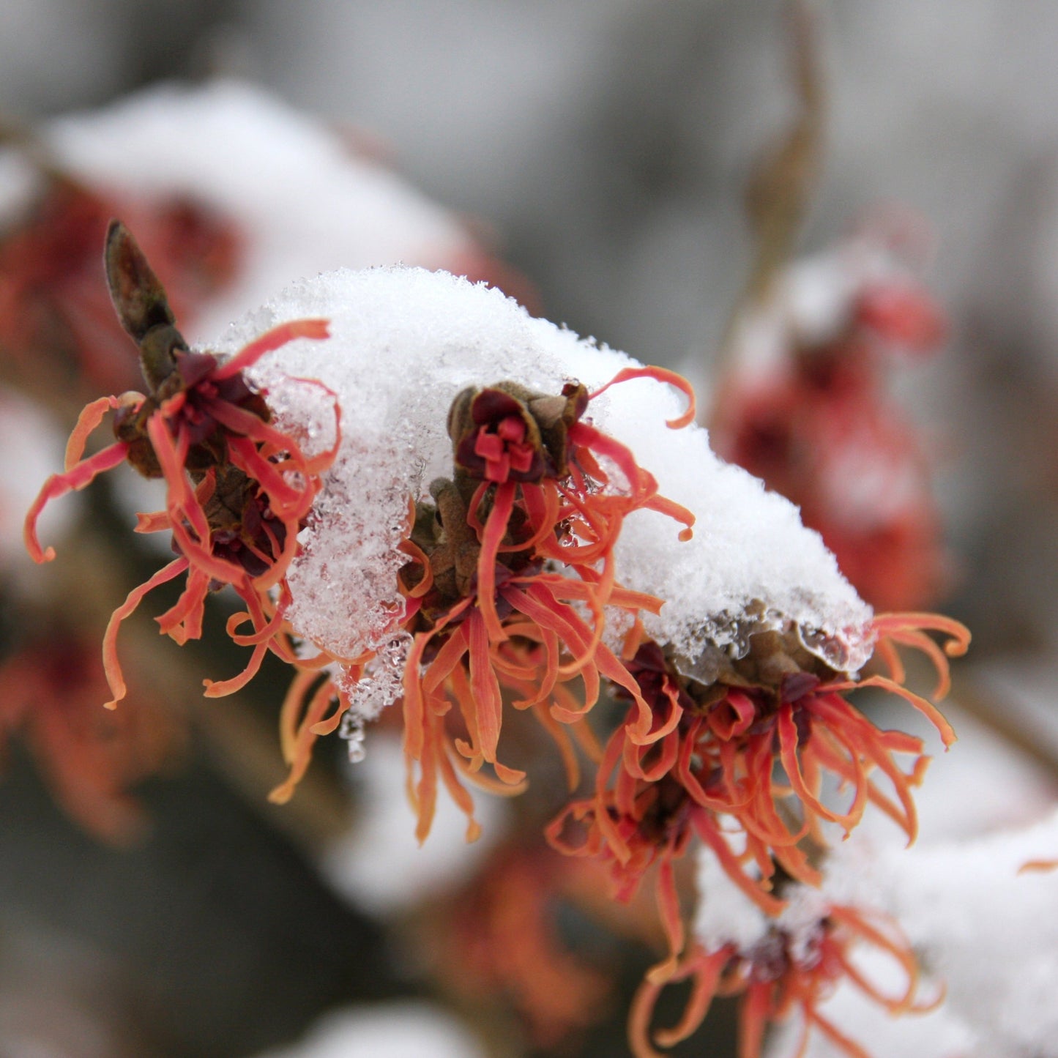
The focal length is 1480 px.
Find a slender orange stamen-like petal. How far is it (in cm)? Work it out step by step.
Location: (490, 558)
Edge pixels: (490, 640), (501, 484)
Size in the image = √((501 - 490)² + (640 - 484)²) = 156 px
Physical size ≈ 1.1 cm
Distance = focal length × physical size / size in the image = 1480 × 1.1 / 156 = 10.4 cm
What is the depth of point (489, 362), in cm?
10.9
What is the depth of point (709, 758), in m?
0.121
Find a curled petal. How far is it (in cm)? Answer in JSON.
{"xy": [64, 487], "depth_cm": 10.4}
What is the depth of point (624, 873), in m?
0.121
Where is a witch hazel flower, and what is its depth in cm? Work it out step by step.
Location: (199, 471)
Edge pixels: (123, 225), (241, 682)
Size in the image = √((241 - 123)² + (682 - 225)²) = 472 px
Physical size ≈ 3.3 cm
Distance = focal length × physical size / size in the image = 1480 × 3.3 / 472 = 10.3 cm
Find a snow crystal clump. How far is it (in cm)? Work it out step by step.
Location: (414, 447)
Edge pixels: (213, 347), (869, 611)
Size in the image = √((869 - 213)² + (611 - 347)²) = 707 px
Physical size ≈ 5.3 cm
Distance = focal length × physical size / size in the image = 1480 × 5.3 / 707 = 11.1 cm
